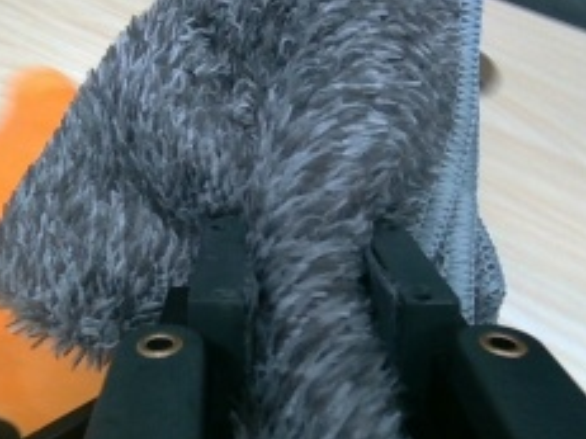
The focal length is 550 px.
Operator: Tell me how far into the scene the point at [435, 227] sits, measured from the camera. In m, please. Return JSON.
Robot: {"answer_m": 0.11}
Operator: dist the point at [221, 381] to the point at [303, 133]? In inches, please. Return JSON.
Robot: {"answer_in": 2}
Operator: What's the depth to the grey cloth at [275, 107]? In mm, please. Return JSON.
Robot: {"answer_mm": 116}
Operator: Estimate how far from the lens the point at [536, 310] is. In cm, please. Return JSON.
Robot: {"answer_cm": 28}
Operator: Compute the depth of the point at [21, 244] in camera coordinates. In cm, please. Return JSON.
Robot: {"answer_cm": 11}
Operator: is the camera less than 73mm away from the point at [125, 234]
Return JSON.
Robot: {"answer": false}
